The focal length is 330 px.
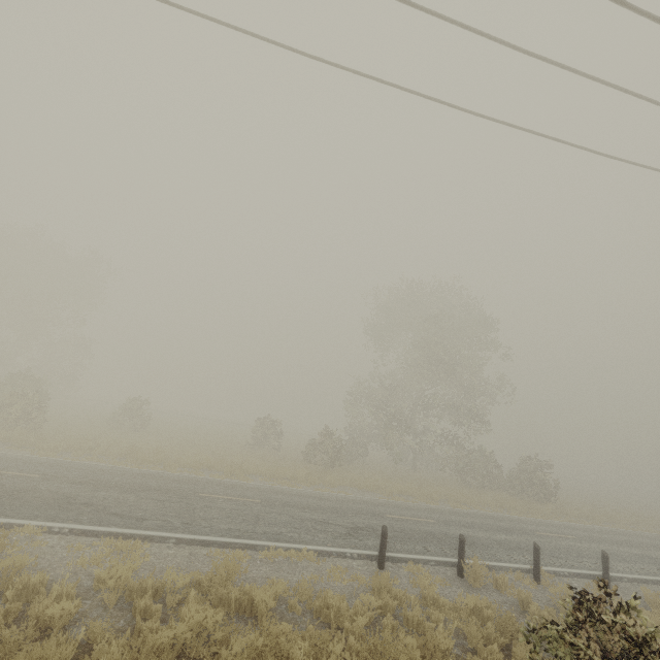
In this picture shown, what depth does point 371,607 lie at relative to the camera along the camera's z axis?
6.53 m

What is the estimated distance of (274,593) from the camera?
6.94 metres

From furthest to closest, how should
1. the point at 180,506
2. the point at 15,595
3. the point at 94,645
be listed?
the point at 180,506 → the point at 15,595 → the point at 94,645

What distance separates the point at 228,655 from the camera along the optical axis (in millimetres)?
4684

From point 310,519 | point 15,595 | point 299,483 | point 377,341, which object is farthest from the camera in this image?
point 377,341

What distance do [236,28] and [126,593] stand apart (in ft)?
35.2

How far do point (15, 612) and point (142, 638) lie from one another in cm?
193

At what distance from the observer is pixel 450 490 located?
75.5 ft

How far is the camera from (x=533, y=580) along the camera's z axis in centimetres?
988

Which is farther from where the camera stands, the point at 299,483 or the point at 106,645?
the point at 299,483

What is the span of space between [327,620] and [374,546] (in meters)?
4.30

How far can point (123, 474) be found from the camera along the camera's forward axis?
13047mm

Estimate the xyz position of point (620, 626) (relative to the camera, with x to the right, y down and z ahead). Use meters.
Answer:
(3.79, 3.87, 4.30)

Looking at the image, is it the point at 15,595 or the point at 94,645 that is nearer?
the point at 94,645

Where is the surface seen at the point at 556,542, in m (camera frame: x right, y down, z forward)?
(9.53, 8.96, 13.89)

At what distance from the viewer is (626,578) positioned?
11398 millimetres

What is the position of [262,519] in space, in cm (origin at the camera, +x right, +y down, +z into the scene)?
(-218, 612, 1066)

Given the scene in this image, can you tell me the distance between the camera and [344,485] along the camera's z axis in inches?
792

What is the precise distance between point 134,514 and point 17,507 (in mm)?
2725

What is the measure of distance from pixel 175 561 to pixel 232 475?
1030 cm
